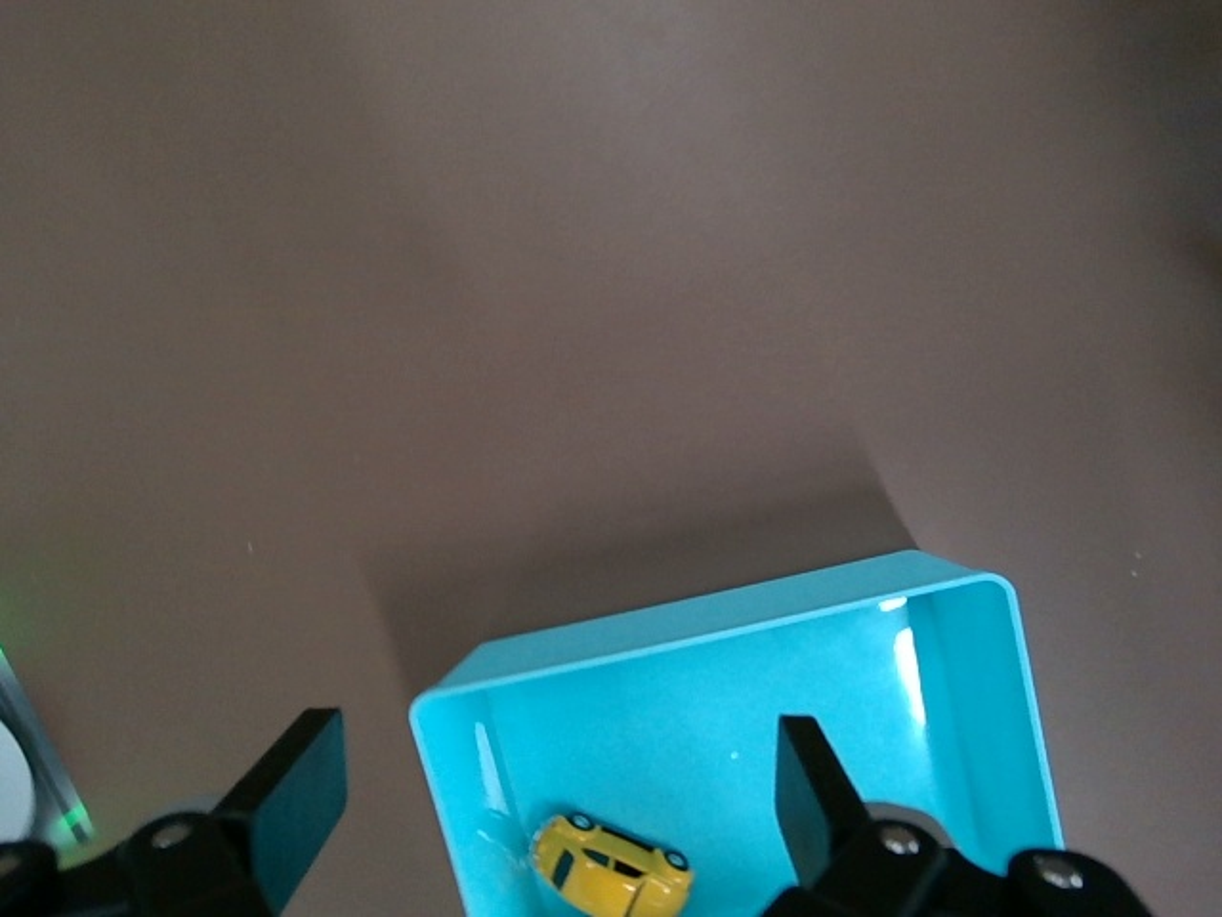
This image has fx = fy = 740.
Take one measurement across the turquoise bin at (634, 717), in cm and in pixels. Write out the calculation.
Actual span ≈ 31.4 cm
Edge pixels: (436, 808), (1033, 695)
Span in pixels = √((1033 - 436)² + (808 - 695)²) = 608 px
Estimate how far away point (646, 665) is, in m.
0.483
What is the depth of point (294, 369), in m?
0.474
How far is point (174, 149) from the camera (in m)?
0.463
